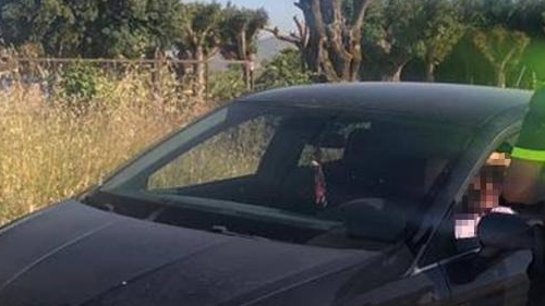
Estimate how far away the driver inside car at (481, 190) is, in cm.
425.0
